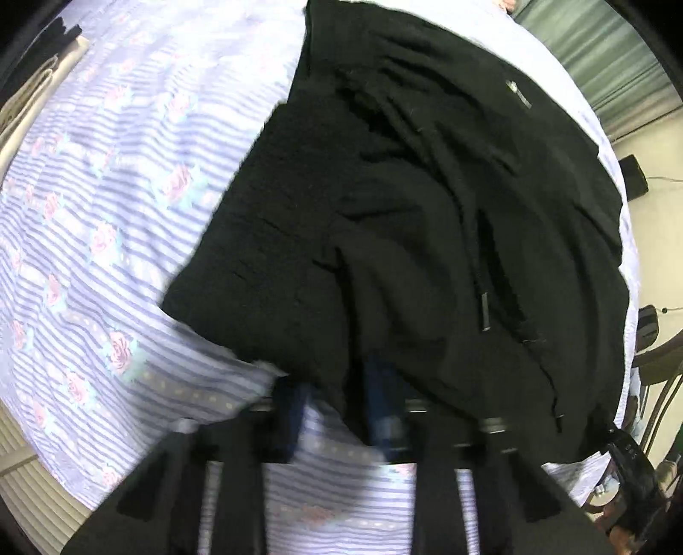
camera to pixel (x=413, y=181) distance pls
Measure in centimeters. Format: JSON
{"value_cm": 11.7}
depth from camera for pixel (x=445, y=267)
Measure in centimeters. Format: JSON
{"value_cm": 11.6}
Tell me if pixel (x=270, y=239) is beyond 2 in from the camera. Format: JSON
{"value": true}
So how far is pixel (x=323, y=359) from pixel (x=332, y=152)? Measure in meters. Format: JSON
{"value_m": 0.094}
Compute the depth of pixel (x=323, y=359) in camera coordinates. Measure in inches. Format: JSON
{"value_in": 4.2}
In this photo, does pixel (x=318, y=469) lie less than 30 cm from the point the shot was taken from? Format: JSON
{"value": true}
